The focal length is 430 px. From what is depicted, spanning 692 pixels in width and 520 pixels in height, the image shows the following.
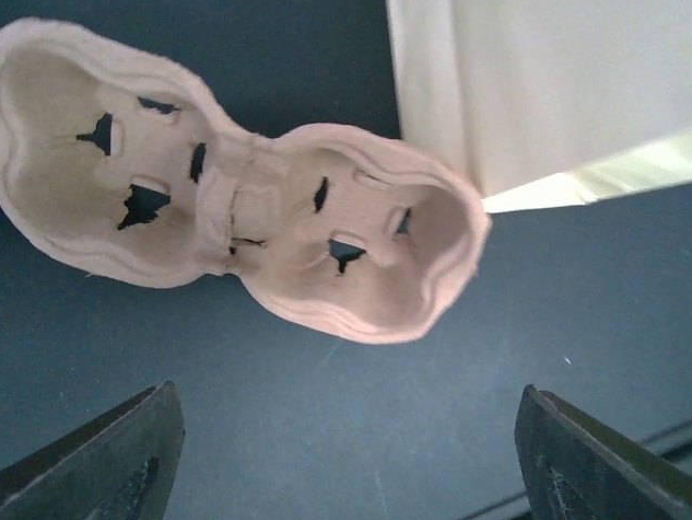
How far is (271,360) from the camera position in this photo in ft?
0.775

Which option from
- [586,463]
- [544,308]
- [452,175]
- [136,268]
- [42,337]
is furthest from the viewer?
[544,308]

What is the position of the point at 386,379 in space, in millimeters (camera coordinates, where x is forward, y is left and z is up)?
(243, -23, -68)

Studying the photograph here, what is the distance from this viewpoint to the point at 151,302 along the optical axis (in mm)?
229

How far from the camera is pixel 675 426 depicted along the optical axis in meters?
0.264

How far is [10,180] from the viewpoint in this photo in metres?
0.178

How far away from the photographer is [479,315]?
0.251m

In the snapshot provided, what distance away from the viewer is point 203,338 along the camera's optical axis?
0.232m

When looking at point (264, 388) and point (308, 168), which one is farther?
point (264, 388)

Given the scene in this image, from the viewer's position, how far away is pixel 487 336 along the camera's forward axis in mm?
251

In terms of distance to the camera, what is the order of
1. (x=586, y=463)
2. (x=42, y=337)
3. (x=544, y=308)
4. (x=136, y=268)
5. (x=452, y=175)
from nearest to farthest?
(x=586, y=463) → (x=452, y=175) → (x=136, y=268) → (x=42, y=337) → (x=544, y=308)

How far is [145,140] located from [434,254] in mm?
157

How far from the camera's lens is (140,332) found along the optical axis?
0.228m

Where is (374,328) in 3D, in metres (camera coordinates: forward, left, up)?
(0.212, -0.014, -0.034)

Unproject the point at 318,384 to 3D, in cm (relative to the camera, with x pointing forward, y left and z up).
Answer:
(23.9, 1.5, -7.0)

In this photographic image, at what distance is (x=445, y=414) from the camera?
9.71 inches

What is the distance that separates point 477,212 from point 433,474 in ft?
0.527

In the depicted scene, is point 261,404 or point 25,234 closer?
point 25,234

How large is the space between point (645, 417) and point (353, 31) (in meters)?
0.294

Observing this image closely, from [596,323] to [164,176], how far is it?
265 mm

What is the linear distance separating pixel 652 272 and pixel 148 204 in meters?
0.303

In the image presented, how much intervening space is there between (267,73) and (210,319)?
14.0 cm

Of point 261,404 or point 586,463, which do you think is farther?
point 261,404
